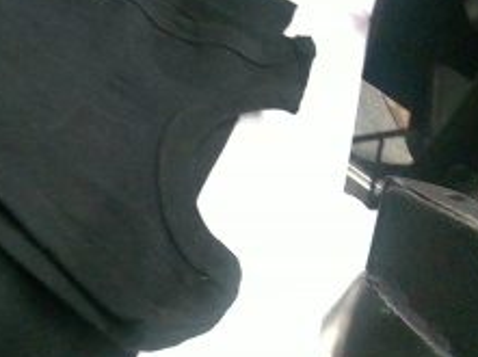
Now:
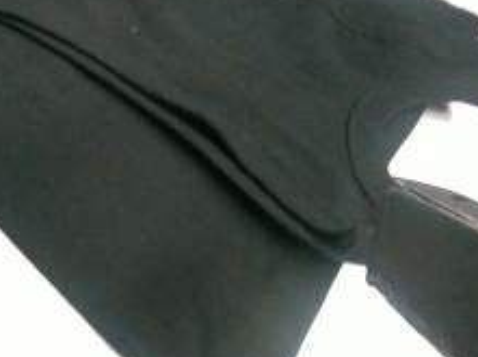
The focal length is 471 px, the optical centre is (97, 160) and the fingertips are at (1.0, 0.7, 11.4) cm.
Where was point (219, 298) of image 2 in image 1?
out of view
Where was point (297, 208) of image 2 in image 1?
[92, 284]
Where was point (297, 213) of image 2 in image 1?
[91, 291]
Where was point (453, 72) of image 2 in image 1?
[263, 75]
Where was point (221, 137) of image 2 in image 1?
[2, 202]
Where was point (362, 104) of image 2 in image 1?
[174, 125]
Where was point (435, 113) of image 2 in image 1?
[249, 116]
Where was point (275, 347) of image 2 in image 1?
out of view
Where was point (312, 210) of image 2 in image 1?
[110, 281]
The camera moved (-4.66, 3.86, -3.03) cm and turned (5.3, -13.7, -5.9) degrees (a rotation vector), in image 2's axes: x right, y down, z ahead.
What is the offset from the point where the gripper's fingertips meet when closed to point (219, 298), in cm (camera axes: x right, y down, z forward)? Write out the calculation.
In image 1: out of view, so can't triangulate
Estimated depth ≈ 15.8 cm
Right of the camera = (x - centre x) · depth / focal length = (219 - 97) · 15.8 / 471 = 4.1 cm
Down from the camera = (y - centre y) · depth / focal length = (298 - 160) · 15.8 / 471 = 4.6 cm
From the fingertips = (right, down, depth) - fingertips = (4.1, 4.6, 15.8) - (1.0, 0.7, 11.4) = (3.1, 3.9, 4.4) cm
Between the fingers? no
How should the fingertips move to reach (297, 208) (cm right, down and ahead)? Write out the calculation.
In image 1: (92, 284)
Lens distortion: small
Corrected for the turn = (92, 284) rotated by (-5.3, 13.7, 5.9) degrees = (192, 340)
Shift in y = 340 - 208 = 132 px
Pixels from centre = 340 - 160 = 180 px
Depth = (focal length · move down - pixels from centre · move ahead) / shift = (471 · 3.86 - 180 · (-3.03)) / 132 = (1818.06 - (-545.4)) / 132 = 2363.46 / 132 = 17.9 cm
Right of the camera = (x - centre x) · depth / focal length = (297 - 97) · 17.9 / 471 = 7.6 cm
Down from the camera = (y - centre y) · depth / focal length = (208 - 160) · 17.9 / 471 = 1.8 cm
From the fingertips = (right, down, depth) - fingertips = (7.6, 1.8, 17.9) - (1.0, 0.7, 11.4) = (6.6, 1.1, 6.5) cm
Between the fingers? no
